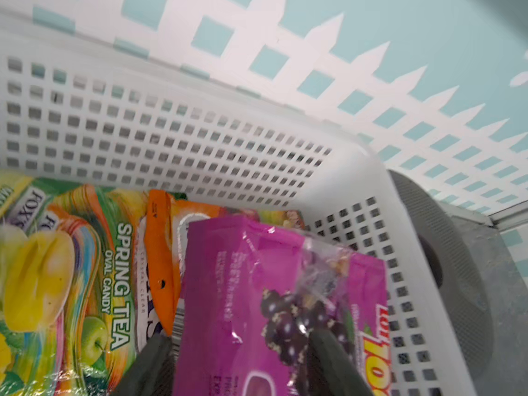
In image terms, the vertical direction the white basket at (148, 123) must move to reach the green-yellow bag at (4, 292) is down.
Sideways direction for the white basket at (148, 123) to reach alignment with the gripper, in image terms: right.
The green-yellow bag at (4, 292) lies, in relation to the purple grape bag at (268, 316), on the left side of it in the image.
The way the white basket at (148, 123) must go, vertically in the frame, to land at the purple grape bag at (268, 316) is down.
